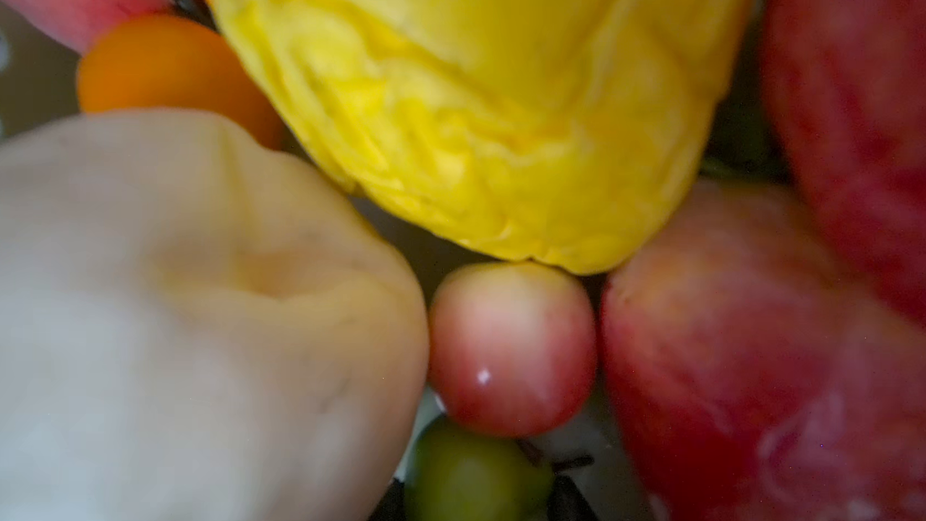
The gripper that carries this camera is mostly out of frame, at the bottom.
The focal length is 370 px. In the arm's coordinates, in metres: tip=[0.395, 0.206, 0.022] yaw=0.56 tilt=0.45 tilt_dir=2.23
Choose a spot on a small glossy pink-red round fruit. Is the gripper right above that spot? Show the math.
Small glossy pink-red round fruit: at (513, 320)
Spot straight below the gripper: (474, 498)
Error right in the image ≈ 0.008 m
Error up in the image ≈ 0.046 m
Image right, in the arm's axes = (cos(yaw), sin(yaw)) = (cos(0.56), sin(0.56)) = (0.847, 0.531)
Image up, in the arm's axes = (-sin(yaw), cos(yaw)) = (-0.531, 0.847)
Move = error right * image right + error up * image up = 0.008 * (0.847, 0.531) + 0.046 * (-0.531, 0.847) = (-0.018, 0.043) m
Target = tip + move = (0.395, 0.206) + (-0.018, 0.043) = (0.377, 0.249) m
Distance to move = sqrt((-0.018)^2 + 0.043^2) = 0.047 m
Lined up (within 0.02 m)? 0.047 >= 0.02, so no
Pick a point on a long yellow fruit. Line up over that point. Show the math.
Long yellow fruit: at (509, 101)
Spot straight below the gripper: (474, 498)
Error right in the image ≈ 0.007 m
Error up in the image ≈ 0.073 m
Image right, in the arm's axes = (cos(yaw), sin(yaw)) = (cos(0.56), sin(0.56)) = (0.847, 0.531)
Image up, in the arm's axes = (-sin(yaw), cos(yaw)) = (-0.531, 0.847)
Move = error right * image right + error up * image up = 0.007 * (0.847, 0.531) + 0.073 * (-0.531, 0.847) = (-0.033, 0.066) m
Target = tip + move = (0.395, 0.206) + (-0.033, 0.066) = (0.362, 0.272) m
Distance to move = sqrt((-0.033)^2 + 0.066^2) = 0.074 m
Already lined up (within 0.02 m)? 0.074 >= 0.02, so no
